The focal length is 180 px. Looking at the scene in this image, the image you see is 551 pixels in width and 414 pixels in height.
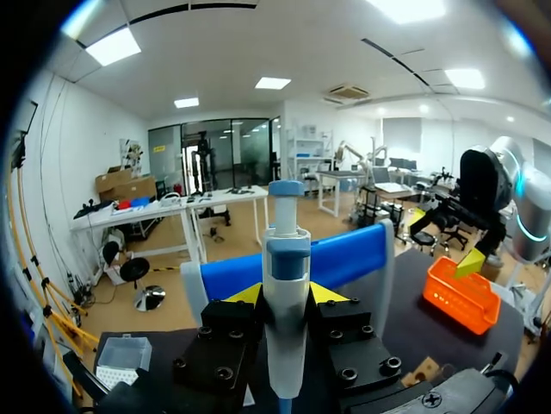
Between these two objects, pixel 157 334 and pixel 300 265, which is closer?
pixel 300 265

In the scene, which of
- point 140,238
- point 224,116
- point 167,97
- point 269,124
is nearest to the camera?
point 140,238

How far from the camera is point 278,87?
3.167 m

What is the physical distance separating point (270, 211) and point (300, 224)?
853 mm

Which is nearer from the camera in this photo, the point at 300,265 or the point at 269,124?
the point at 300,265

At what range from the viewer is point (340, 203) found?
3915 millimetres

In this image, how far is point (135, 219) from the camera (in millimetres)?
1263

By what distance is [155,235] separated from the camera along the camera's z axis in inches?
97.99

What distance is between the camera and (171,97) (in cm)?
276.5

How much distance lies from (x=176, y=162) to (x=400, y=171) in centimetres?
670.4

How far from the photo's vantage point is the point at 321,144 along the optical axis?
471.1 centimetres

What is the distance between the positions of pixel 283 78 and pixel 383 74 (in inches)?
71.91

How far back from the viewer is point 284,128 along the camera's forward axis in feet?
14.279

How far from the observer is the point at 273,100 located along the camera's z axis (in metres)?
4.242

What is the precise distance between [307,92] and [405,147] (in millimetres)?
3429

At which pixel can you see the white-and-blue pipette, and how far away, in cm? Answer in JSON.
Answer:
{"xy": [285, 258], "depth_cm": 9.6}

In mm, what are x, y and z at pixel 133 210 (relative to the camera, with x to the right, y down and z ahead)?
(-1404, -46, 1281)

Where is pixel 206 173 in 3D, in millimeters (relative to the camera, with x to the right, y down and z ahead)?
(-1268, -683, 2731)
